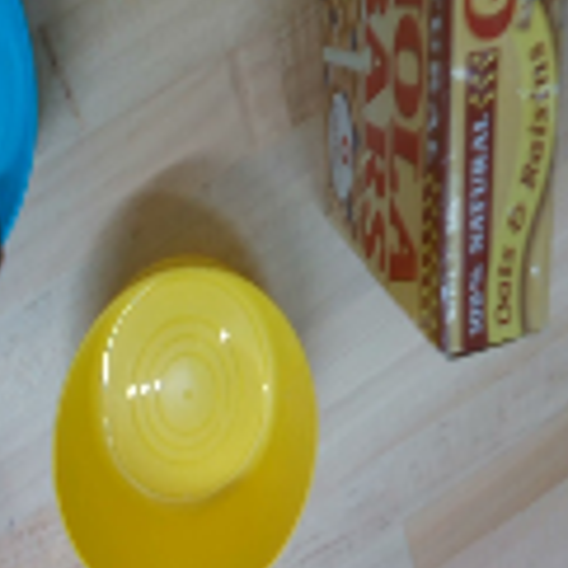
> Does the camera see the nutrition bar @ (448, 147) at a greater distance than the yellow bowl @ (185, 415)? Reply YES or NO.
NO
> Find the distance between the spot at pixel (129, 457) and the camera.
29.3 centimeters
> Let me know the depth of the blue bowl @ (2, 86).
24.6 centimeters
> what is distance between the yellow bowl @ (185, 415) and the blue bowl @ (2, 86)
14.1 centimeters
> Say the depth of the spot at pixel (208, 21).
26.0 centimeters
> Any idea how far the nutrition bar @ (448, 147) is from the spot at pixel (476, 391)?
18.9 centimeters
